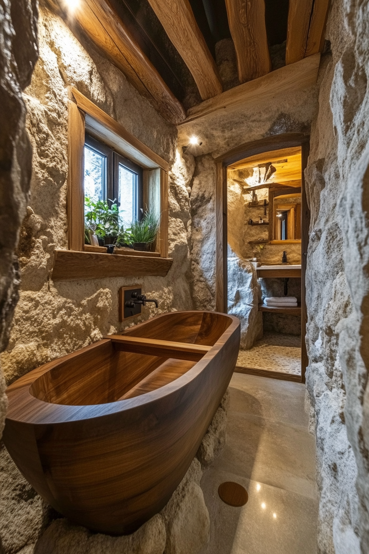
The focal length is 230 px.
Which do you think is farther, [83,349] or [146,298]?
[146,298]

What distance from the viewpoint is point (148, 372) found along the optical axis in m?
1.40

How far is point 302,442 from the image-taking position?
1191 mm

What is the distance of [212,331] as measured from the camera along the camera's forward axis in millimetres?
1658

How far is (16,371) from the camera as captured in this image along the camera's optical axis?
769 mm

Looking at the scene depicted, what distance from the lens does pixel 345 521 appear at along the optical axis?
1.59ft

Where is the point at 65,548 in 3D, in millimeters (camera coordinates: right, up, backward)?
(-301, -686, -572)

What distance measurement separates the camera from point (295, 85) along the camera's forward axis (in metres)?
1.43

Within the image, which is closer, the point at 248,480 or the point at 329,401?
the point at 329,401

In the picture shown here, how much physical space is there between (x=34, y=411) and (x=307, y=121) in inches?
89.1

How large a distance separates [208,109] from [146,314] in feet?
5.02

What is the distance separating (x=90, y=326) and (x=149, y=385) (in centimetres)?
44

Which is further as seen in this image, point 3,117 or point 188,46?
point 188,46

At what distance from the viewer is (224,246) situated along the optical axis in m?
2.10

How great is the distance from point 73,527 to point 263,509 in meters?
0.67

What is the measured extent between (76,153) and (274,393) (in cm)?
193

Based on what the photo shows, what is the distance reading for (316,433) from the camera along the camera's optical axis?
0.94 meters

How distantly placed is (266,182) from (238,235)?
80cm

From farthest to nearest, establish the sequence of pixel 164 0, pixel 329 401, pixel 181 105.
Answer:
pixel 181 105 > pixel 164 0 > pixel 329 401

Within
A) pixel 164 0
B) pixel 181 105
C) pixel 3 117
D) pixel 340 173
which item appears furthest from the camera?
pixel 181 105

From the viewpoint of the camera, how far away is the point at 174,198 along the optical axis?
1930mm

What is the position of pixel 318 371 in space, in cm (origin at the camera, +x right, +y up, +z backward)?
(63, -44, -107)

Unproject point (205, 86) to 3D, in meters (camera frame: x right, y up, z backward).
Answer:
(0.14, 1.28, -1.55)
